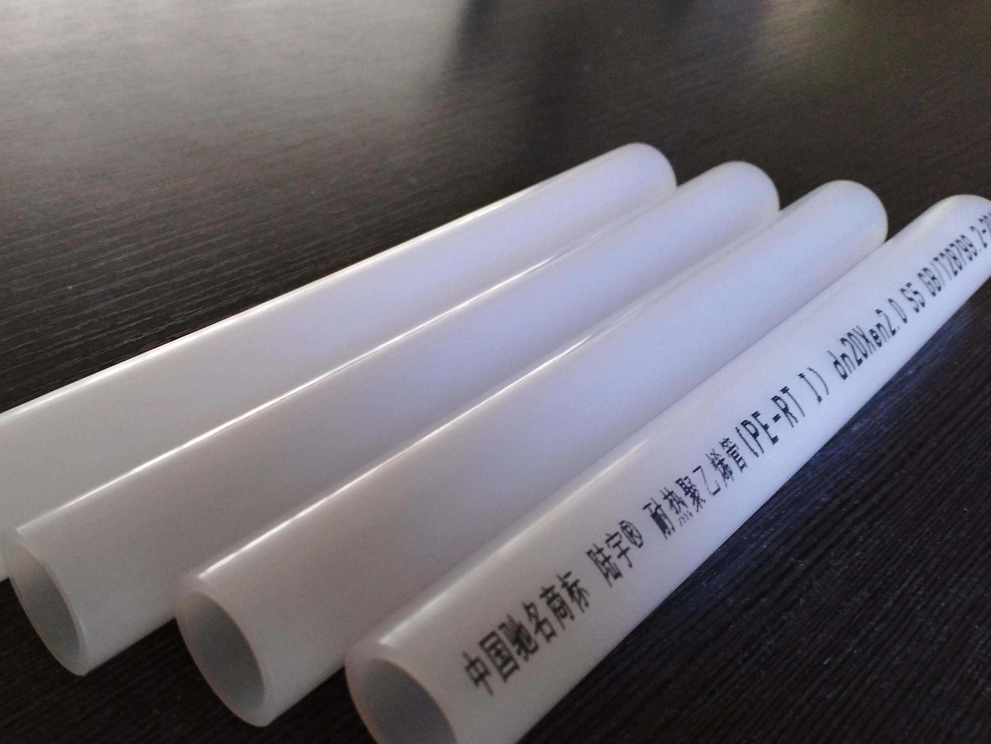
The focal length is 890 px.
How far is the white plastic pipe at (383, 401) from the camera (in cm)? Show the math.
Endpoints: (22, 606), (778, 210)
Physical size ≈ 14.8 cm
Size in the image = √((778 - 22)² + (606 - 210)²) = 853 px
Depth = focal length · physical size / size in the image = 890 · 14.8 / 853 = 15.4 cm
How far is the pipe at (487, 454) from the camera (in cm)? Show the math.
Endpoints: (203, 675), (860, 184)
Physical size ≈ 13.9 cm
Size in the image = √((860 - 203)² + (675 - 184)²) = 820 px
Depth = focal length · physical size / size in the image = 890 · 13.9 / 820 = 15.1 cm
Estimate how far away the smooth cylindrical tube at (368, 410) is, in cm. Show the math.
Endpoints: (19, 601), (778, 210)
Physical size ≈ 14.8 cm
Size in the image = √((778 - 19)² + (601 - 210)²) = 854 px
Depth = focal length · physical size / size in the image = 890 · 14.8 / 854 = 15.4 cm
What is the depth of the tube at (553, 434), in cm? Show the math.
Endpoints: (202, 674), (860, 184)
Physical size ≈ 14.0 cm
Size in the image = √((860 - 202)² + (674 - 184)²) = 820 px
Depth = focal length · physical size / size in the image = 890 · 14.0 / 820 = 15.2 cm
